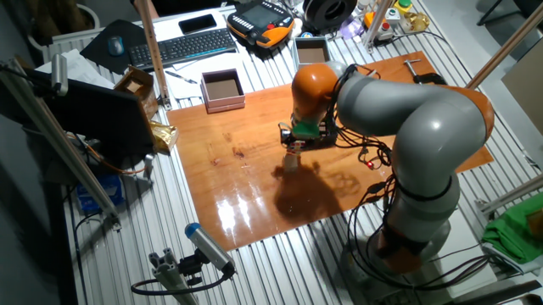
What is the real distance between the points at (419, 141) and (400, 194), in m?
0.217
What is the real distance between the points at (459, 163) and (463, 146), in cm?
3.8
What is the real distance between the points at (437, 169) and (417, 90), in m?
0.192
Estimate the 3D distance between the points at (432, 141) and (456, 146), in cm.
4.6
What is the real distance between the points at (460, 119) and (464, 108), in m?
0.024
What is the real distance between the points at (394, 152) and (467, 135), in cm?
12.8
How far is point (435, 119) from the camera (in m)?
0.693
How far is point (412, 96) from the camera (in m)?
0.798
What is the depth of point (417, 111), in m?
0.730
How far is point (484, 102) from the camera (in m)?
0.715
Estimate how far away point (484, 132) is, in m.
0.705
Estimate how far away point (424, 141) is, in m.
0.682
